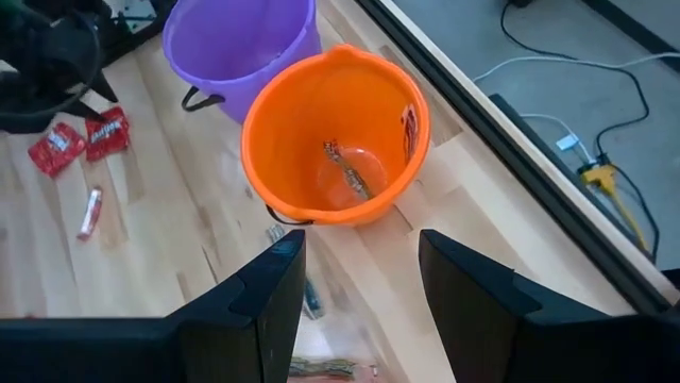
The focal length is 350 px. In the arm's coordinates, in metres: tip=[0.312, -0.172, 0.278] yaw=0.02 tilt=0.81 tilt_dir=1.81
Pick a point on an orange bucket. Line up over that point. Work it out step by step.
Orange bucket: pixel (336, 138)
Going straight down, the gripper lands at: (408, 316)
Gap right in the image ≈ -0.066 m
Gap up in the image ≈ 0.196 m
Image right, in the arm's axes = (cos(yaw), sin(yaw)) = (cos(0.02), sin(0.02)) = (1.000, 0.020)
Image up, in the arm's axes = (-sin(yaw), cos(yaw)) = (-0.020, 1.000)
Move = gap right × image right + gap up × image up = -0.066 × (1.000, 0.020) + 0.196 × (-0.020, 1.000) = (-0.070, 0.195) m
Goal = tip + move = (0.312, -0.172) + (-0.070, 0.195) = (0.242, 0.023) m
Length of the move = √((-0.070)² + 0.195²) = 0.207 m
Lined up before moving (within 0.02 m)? 0.207 ≥ 0.02, so no
